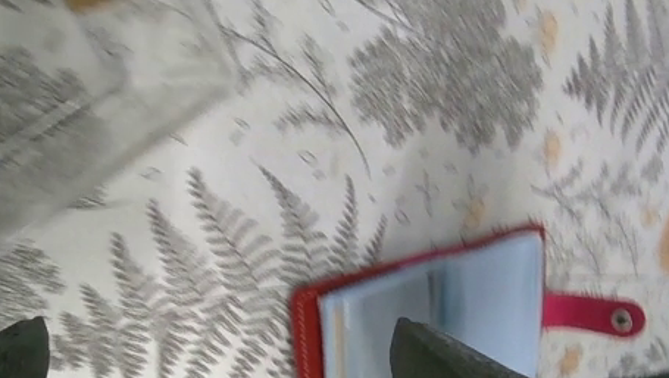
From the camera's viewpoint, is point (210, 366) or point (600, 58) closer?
point (210, 366)

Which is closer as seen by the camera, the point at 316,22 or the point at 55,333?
the point at 55,333

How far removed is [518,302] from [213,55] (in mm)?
203

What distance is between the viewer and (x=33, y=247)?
0.644 ft

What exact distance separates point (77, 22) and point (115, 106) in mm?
29

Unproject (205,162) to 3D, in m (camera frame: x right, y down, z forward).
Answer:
(-0.048, -0.010, 0.232)

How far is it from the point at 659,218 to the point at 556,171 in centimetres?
11.2

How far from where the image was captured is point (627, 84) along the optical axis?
0.39m

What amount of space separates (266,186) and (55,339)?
0.10 meters

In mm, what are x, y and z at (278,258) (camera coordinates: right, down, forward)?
(-23, 28, 257)

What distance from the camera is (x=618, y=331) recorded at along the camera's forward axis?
354mm

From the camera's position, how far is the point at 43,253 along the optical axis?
19.9 centimetres

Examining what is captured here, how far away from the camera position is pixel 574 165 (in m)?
0.37

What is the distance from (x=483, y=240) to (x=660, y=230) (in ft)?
0.54

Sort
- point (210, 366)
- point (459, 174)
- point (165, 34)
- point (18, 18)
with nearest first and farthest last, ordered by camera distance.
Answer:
point (18, 18)
point (165, 34)
point (210, 366)
point (459, 174)

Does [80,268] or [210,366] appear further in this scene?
[210,366]

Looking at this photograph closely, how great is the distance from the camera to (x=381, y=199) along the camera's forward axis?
286mm

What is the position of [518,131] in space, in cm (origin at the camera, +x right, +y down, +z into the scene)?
(8.9, -2.7, 33.6)

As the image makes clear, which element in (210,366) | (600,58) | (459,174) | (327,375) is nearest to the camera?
(210,366)

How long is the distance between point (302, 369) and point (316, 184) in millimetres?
79

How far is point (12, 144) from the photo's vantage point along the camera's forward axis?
0.19 metres

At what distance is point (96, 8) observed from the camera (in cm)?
19.1

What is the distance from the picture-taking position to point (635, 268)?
16.61 inches
